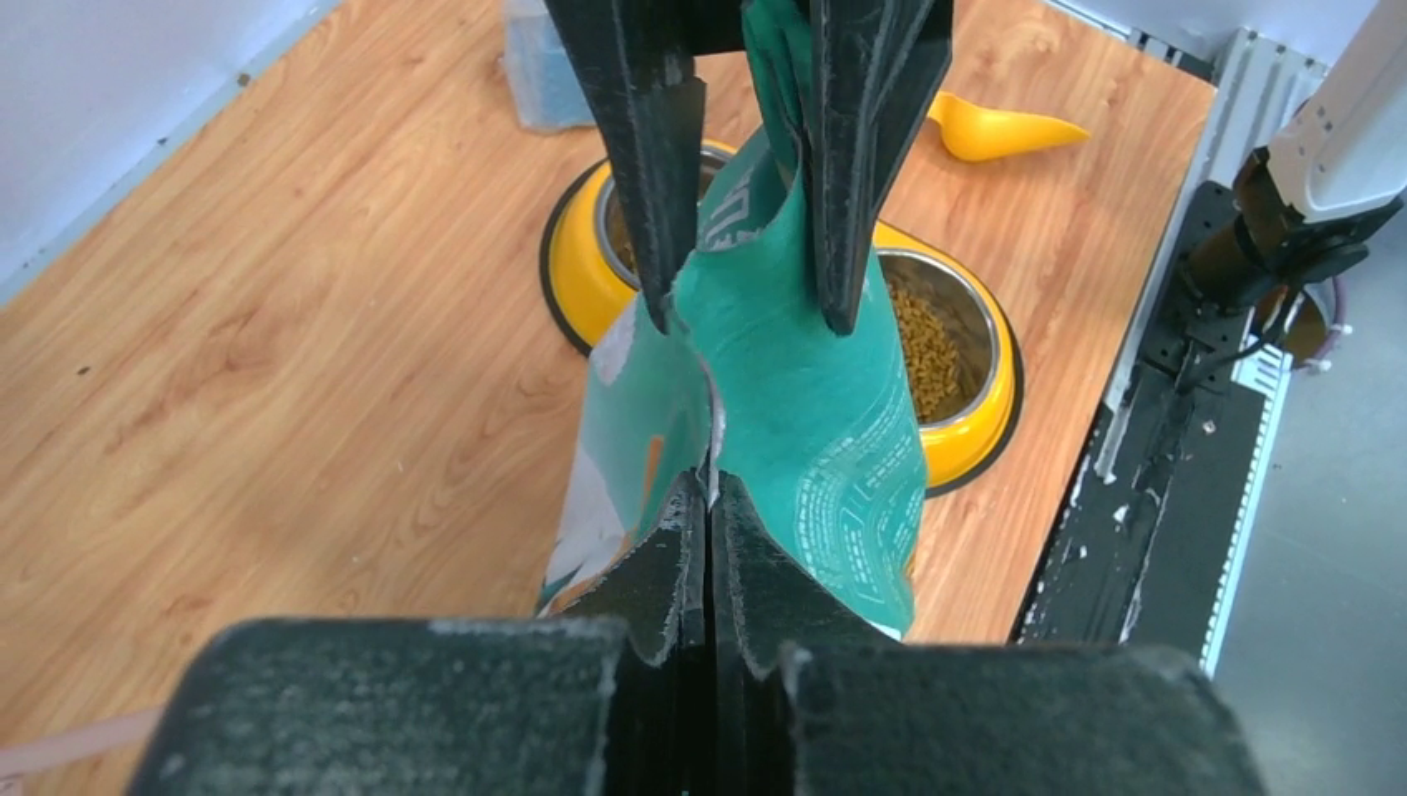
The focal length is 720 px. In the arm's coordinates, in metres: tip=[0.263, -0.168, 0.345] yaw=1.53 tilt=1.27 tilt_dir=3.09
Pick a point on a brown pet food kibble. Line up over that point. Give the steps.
Brown pet food kibble: pixel (929, 352)
Going straight down, the gripper lands at: (681, 624)
Error right in the picture ≈ 0.175 m
Error up in the picture ≈ 0.192 m
Picture right, in the arm's axes = (cos(yaw), sin(yaw)) = (cos(1.53), sin(1.53)) = (0.041, 0.999)
Picture up, in the arm's axes = (-sin(yaw), cos(yaw)) = (-0.999, 0.041)
Move = error right * picture right + error up * picture up = 0.175 * (0.041, 0.999) + 0.192 * (-0.999, 0.041) = (-0.185, 0.183) m
Target = tip + move = (0.263, -0.168) + (-0.185, 0.183) = (0.078, 0.015) m
Length of the move = sqrt((-0.185)^2 + 0.183^2) = 0.260 m
Lined up before moving (within 0.02 m)? 0.260 >= 0.02, so no
